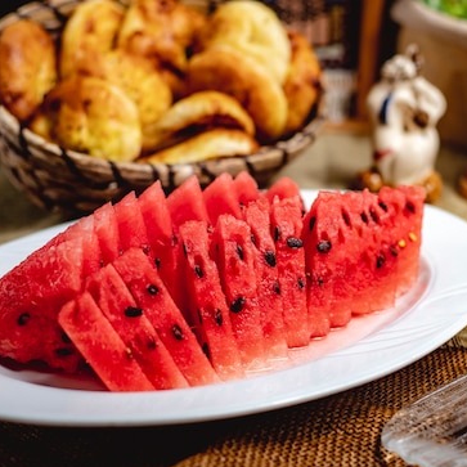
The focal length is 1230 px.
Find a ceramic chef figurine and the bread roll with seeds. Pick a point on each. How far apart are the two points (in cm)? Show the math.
Ceramic chef figurine: at (404, 126), depth ≈ 114.8 cm
Bread roll with seeds: at (206, 147), depth ≈ 98.2 cm
Gap across the image ≈ 17.3 cm
Depth gap = 114.8 - 98.2 = 16.6 cm
Straight-line distance = sqrt(gap across the image^2 + depth gap^2) = sqrt(17.3^2 + 16.6^2) = 24.0 cm
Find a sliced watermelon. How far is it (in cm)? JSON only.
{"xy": [207, 301], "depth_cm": 77.8}
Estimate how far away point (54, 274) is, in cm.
76.3
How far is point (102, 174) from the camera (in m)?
0.950
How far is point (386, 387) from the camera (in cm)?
84.0
